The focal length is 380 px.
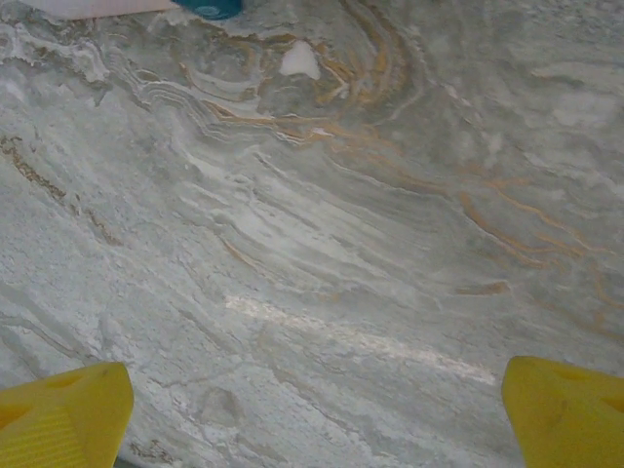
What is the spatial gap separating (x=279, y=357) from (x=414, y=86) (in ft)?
0.555

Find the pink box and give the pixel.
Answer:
[98, 5]

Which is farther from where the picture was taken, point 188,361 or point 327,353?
point 188,361

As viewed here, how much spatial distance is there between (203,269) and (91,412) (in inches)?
6.24

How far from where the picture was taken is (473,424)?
20.5cm

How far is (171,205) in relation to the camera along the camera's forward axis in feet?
0.767

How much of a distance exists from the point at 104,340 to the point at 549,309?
281 mm

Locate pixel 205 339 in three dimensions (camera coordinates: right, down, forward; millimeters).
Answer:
(-70, 68, 245)

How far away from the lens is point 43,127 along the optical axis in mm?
251

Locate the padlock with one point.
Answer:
[210, 9]

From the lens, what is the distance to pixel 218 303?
0.237 meters

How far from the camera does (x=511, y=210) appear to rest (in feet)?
0.592

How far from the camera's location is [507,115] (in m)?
0.174

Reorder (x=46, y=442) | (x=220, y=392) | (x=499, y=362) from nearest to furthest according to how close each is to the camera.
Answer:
(x=46, y=442)
(x=499, y=362)
(x=220, y=392)

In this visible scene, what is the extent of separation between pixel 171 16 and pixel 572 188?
0.741 ft

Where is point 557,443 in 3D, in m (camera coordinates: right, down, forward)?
(0.049, 0.042, 0.075)

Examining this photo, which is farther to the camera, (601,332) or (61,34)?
(61,34)

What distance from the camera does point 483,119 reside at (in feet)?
0.580

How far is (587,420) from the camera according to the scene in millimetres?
67
